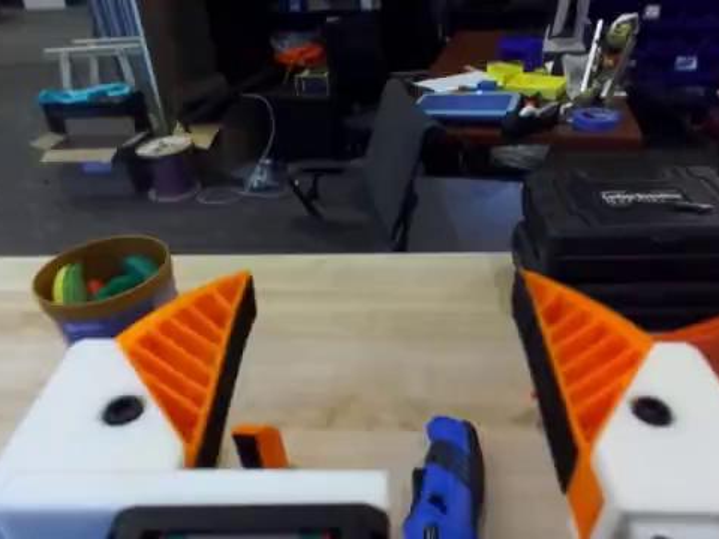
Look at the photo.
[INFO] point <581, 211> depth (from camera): 0.56m
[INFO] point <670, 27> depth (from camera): 3.18m
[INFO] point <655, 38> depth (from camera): 3.23m
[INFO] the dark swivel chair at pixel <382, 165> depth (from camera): 1.51m
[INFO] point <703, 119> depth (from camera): 3.42m
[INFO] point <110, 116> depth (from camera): 3.26m
